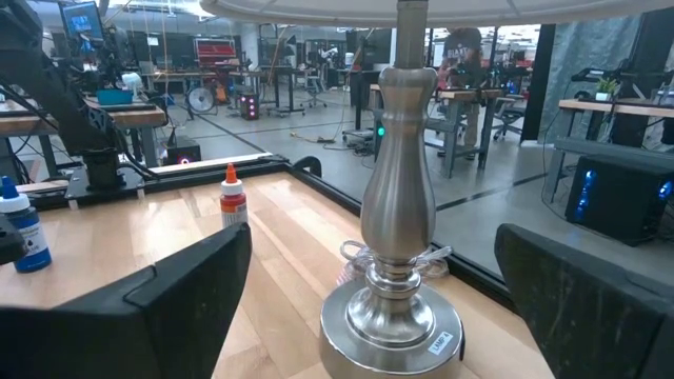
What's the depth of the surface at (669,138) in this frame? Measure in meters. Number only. 2.47
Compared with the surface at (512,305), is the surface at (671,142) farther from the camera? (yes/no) Yes
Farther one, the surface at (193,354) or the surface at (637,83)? surface at (637,83)
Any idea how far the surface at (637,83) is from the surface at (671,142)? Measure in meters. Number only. 0.49
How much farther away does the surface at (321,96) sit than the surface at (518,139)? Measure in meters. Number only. 0.80
